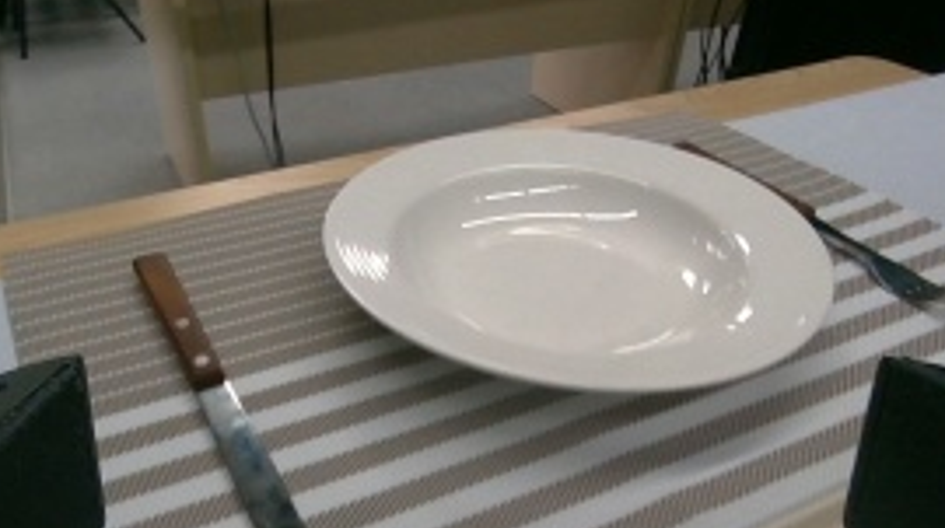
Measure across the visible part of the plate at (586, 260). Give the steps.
Actual size: about 20.5 cm
Edge pixels: (323, 228), (830, 292)
Size in pixels = sqrt((830 - 323)^2 + (292 - 228)^2) = 511 px
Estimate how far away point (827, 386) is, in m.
0.304
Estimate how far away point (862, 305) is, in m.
0.346
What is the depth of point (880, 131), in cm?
50.5
